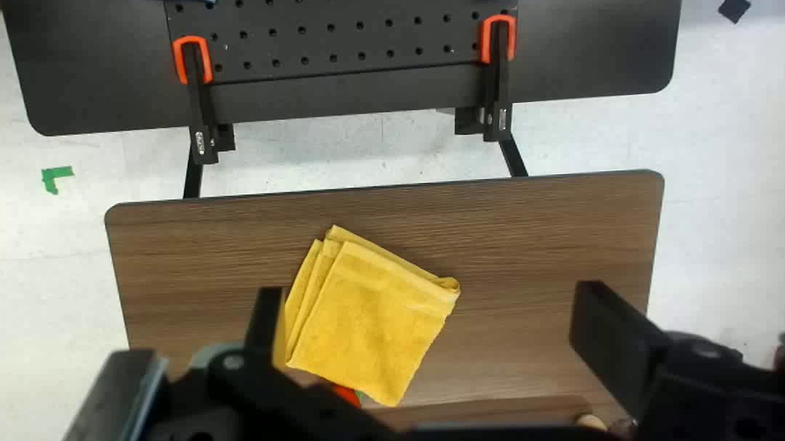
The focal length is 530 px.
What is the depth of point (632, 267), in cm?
60.9
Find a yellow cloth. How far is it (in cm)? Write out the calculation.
Position in the image: (369, 307)
Edges: (291, 288), (426, 349)
Apparent size = √((426 - 291)² + (349 - 288)²) = 148 px
Physical size ≈ 17.7 cm
Depth = focal length × physical size / apparent size = 530 × 17.7 / 148 = 63.4 cm
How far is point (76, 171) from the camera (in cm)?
128.5
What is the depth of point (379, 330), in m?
0.63
